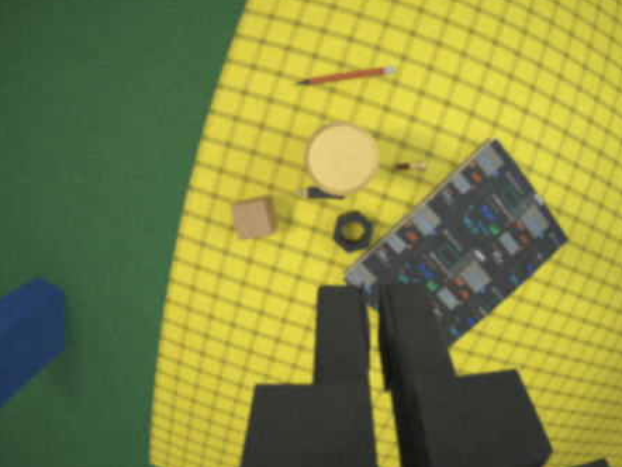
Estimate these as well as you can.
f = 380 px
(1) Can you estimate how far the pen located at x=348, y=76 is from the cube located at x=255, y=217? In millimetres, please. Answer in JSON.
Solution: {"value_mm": 169}
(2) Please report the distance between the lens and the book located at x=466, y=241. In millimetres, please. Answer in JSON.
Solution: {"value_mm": 377}
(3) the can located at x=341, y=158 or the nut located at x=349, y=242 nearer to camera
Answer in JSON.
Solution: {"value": "can"}
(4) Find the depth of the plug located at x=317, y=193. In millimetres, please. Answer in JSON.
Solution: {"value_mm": 389}
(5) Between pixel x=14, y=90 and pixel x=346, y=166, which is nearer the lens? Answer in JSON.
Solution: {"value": "pixel x=346, y=166"}
